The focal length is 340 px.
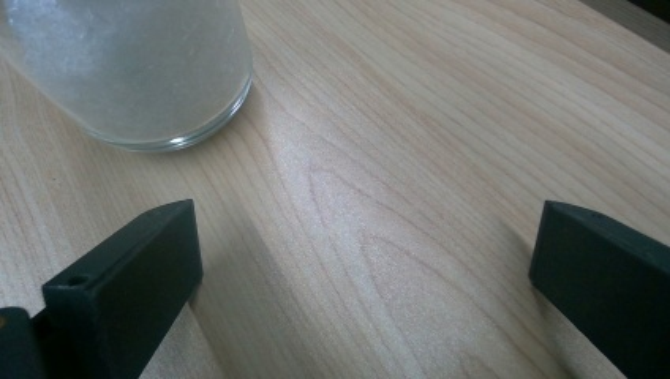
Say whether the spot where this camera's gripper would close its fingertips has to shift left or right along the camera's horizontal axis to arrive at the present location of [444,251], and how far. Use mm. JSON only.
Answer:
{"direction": "right", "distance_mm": 28}

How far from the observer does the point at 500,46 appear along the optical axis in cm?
15.9

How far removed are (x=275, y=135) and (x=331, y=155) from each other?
24mm

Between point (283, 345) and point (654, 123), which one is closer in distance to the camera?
point (283, 345)

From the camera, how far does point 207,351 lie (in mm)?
99

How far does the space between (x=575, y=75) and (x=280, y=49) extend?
0.434ft

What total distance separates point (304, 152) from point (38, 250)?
3.72 inches

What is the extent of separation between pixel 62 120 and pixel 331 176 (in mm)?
112

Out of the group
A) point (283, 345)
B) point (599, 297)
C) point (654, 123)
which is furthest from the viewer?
point (654, 123)

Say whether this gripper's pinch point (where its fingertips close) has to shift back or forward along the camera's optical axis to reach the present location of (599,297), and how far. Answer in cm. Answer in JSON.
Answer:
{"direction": "back", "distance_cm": 4.4}

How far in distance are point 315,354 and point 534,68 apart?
149 mm

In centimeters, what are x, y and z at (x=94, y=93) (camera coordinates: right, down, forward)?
(-6.8, -2.7, 9.6)

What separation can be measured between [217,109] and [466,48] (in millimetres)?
116

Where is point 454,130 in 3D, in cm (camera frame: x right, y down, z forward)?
(4.8, -2.4, 13.7)

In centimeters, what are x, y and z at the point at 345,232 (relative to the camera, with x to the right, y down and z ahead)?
(0.4, 1.5, 11.7)

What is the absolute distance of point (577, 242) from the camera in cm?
7.3

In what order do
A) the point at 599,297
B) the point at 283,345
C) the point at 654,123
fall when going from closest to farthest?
the point at 599,297
the point at 283,345
the point at 654,123

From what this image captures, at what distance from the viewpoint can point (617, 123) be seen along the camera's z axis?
0.455ft

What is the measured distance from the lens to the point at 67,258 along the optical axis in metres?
0.11

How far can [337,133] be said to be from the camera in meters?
0.14

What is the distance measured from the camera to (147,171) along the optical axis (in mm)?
128

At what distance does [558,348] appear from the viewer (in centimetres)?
10.0

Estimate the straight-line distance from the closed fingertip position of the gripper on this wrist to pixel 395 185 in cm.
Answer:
2.0

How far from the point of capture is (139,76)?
0.10m

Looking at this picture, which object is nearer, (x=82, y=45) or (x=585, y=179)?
(x=82, y=45)

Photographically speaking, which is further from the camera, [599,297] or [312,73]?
[312,73]

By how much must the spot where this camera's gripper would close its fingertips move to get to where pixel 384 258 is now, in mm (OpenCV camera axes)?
(8, 16, 0)
